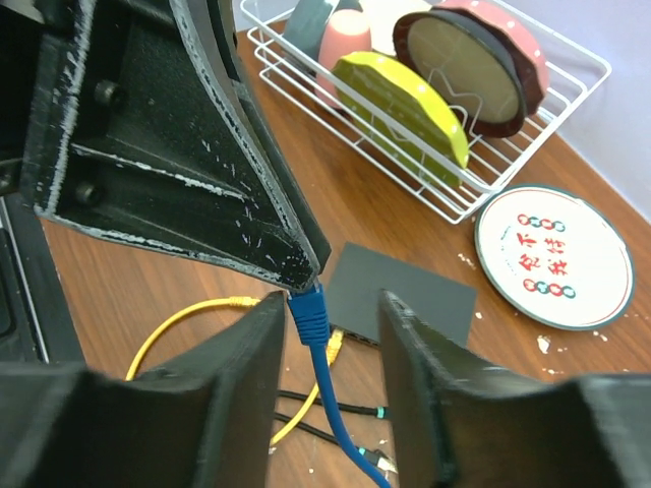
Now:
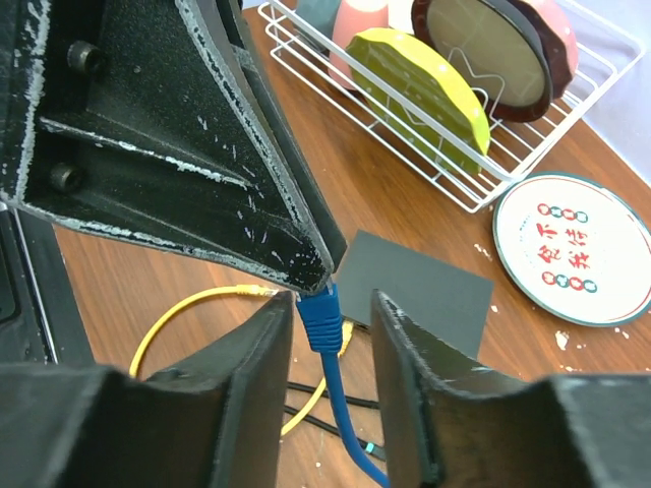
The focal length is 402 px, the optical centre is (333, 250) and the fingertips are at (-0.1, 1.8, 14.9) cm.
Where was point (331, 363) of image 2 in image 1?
[320, 358]
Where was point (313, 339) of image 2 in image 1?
[303, 333]
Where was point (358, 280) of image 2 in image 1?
[347, 289]
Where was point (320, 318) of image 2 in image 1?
[309, 314]
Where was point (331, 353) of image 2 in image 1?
[319, 346]
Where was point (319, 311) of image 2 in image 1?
[308, 307]
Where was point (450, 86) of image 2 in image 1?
[429, 105]
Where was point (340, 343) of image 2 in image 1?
[327, 336]
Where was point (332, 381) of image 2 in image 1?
[323, 382]
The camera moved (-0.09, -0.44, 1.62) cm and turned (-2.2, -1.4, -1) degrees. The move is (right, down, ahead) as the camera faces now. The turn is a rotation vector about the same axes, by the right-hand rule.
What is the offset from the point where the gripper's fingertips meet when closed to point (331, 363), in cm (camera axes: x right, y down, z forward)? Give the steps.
In image 1: (320, 358)
Lens distortion: small
With the camera's turn undone = (320, 358) rotated by (2.2, 1.4, 1) degrees = (328, 341)
Disparity in y = 341 - 363 = -22 px
Pixels from centre = 341 - 250 = 91 px
Depth = (focal length * move down - pixels from centre * move ahead) / disparity = (402 * (-0.44) - 91 * 1.62) / (-22) = (-176.88 - 147.42) / (-22) = -324.3 / (-22) = 14.7 cm
Right of the camera = (x - centre x) * depth / focal length = (331 - 333) * 14.7 / 402 = -0.1 cm
Down from the camera = (y - centre y) * depth / focal length = (363 - 250) * 14.7 / 402 = 4.1 cm
From the fingertips = (right, down, depth) - fingertips = (-0.1, 4.1, 14.7) - (-0.1, 1.8, 14.9) = (0.0, 2.3, -0.2) cm
Between the fingers? maybe
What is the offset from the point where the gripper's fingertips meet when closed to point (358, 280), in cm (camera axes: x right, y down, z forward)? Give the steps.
In image 1: (347, 289)
Lens distortion: small
With the camera's turn undone = (347, 289) rotated by (2.2, 1.4, 1) degrees = (356, 274)
Disparity in y = 274 - 280 = -6 px, too small to triangulate
Depth: about 41.8 cm
Right of the camera = (x - centre x) * depth / focal length = (358 - 333) * 41.8 / 402 = 2.6 cm
Down from the camera = (y - centre y) * depth / focal length = (280 - 250) * 41.8 / 402 = 3.1 cm
From the fingertips = (right, down, depth) - fingertips = (2.6, 3.1, 41.8) - (-0.1, 1.8, 14.9) = (2.7, 1.3, 26.9) cm
Between the fingers? no
